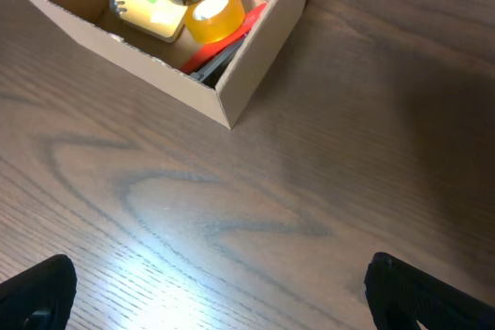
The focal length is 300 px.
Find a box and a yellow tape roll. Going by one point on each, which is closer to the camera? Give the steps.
Box: pixel (140, 52), depth ≈ 20.2 cm
Yellow tape roll: pixel (215, 15), depth ≈ 25.7 cm
Comparison: 20.2 < 25.7
Answer: box
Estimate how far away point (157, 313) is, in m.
0.280
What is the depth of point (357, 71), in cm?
28.1
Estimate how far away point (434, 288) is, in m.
0.068
